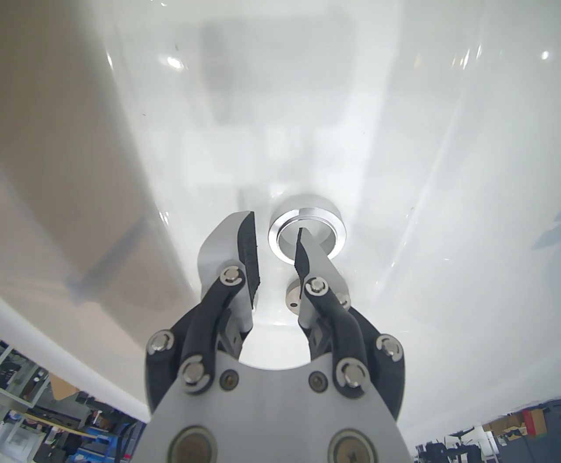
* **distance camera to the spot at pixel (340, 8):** 8 centimeters
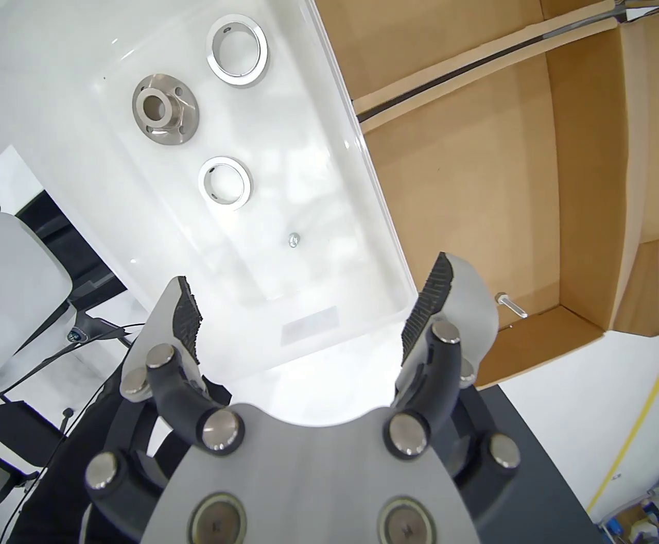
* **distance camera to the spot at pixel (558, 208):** 26 centimeters
